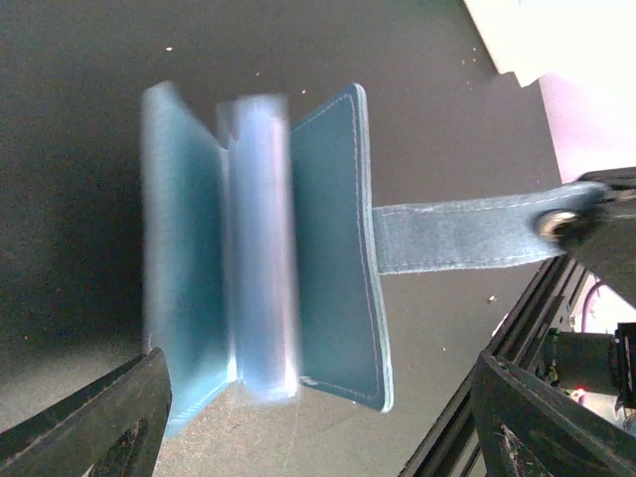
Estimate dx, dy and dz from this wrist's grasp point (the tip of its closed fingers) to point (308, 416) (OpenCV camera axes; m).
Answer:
(-0.006, 0.056, 0.103)

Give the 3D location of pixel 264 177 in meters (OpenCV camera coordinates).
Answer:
(-0.016, -0.018, 0.112)

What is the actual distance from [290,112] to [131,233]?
0.355ft

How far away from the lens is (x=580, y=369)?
398 mm

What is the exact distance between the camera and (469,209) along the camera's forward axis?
0.325 feet

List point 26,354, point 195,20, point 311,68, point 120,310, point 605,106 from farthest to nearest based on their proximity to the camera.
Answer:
1. point 605,106
2. point 311,68
3. point 195,20
4. point 120,310
5. point 26,354

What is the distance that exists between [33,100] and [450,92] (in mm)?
320

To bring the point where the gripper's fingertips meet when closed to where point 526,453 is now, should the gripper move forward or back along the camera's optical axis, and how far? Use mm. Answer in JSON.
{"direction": "back", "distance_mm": 20}

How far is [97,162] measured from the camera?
143 mm

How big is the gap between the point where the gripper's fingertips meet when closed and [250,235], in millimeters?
42

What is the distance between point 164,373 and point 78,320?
61 mm

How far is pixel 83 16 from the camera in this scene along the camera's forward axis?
0.145 metres

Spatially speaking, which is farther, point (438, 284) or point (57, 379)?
point (438, 284)

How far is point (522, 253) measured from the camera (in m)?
0.100

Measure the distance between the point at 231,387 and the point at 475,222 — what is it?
0.412 ft

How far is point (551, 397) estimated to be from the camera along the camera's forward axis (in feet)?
0.229

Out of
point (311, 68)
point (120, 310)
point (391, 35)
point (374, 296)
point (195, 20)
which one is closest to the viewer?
point (374, 296)

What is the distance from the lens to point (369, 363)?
0.101 metres

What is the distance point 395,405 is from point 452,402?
78mm

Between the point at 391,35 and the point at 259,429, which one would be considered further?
the point at 391,35

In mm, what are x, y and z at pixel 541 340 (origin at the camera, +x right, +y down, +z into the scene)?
(243, 108, 424)

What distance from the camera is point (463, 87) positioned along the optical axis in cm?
37.2

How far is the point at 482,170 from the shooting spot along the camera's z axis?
1.253ft

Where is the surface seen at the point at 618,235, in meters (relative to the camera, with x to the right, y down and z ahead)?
(0.066, -0.002, 0.085)

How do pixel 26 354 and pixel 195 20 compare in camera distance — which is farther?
pixel 195 20

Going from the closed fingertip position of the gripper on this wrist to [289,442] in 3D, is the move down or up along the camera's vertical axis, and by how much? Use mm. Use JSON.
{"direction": "down", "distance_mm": 65}

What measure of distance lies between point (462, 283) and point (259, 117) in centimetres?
26.4
